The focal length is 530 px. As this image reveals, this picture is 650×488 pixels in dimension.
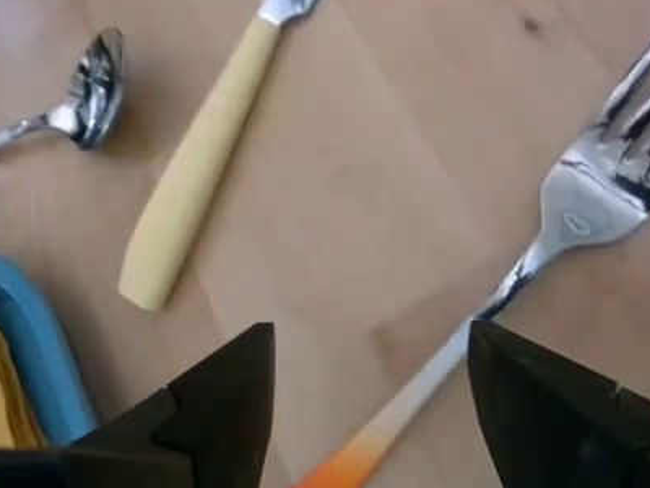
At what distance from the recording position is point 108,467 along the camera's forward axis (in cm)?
4.0

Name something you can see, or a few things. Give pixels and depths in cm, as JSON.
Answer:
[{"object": "yellow-handled knife", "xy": [205, 169], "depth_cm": 17.9}, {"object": "orange-handled spoon", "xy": [95, 96], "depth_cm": 19.2}, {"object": "orange-handled fork", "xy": [561, 233], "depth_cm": 13.1}]

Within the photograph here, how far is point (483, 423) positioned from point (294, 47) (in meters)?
0.128

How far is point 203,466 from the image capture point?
0.201 feet

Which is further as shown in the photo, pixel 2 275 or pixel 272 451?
pixel 2 275

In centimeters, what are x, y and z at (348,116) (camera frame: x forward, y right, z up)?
(16.1, 0.7, 3.9)

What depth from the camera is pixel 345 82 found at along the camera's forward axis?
0.532ft

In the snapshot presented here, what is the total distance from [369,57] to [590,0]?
0.196 feet

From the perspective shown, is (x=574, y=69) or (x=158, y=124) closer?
(x=574, y=69)

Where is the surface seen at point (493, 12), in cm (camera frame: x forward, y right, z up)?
(14.2, 4.5, 6.3)

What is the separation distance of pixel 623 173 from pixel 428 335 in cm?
6.4

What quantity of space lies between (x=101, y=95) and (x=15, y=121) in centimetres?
7.7

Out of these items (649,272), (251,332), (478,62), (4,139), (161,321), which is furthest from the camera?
(4,139)

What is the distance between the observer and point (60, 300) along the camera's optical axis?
0.218 meters

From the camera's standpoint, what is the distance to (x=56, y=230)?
0.221 m

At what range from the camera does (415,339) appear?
0.486 feet

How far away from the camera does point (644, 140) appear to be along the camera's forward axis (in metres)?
0.123

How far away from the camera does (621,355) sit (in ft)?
0.409
